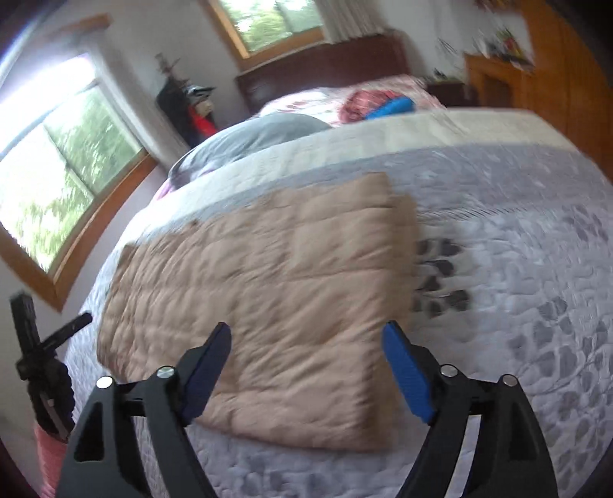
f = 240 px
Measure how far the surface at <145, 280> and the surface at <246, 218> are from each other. about 21.7cm
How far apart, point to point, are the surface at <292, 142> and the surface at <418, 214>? about 39.0cm
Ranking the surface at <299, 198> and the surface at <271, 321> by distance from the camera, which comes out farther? the surface at <299, 198>
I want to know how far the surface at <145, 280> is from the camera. about 33.6cm
